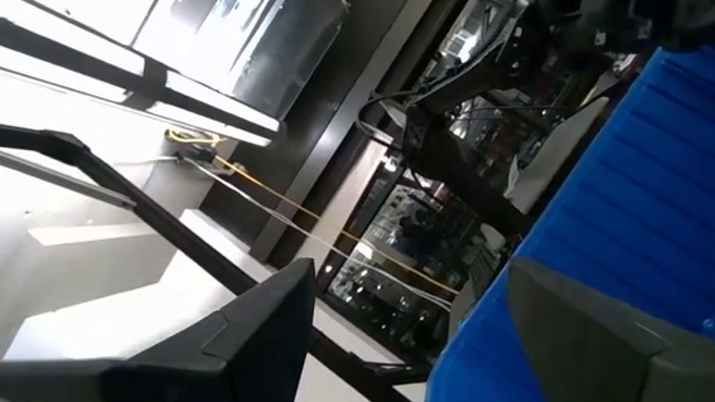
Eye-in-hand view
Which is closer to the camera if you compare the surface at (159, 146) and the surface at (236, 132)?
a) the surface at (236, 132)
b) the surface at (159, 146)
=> a
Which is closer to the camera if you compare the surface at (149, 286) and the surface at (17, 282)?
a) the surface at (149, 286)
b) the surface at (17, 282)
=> b
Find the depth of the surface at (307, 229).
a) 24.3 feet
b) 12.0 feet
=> b
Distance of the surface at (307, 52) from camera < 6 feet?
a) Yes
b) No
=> b
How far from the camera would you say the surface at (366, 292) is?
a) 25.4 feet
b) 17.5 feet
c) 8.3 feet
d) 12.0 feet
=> d
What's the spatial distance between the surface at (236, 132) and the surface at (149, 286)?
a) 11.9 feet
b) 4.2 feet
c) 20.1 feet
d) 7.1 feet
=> d
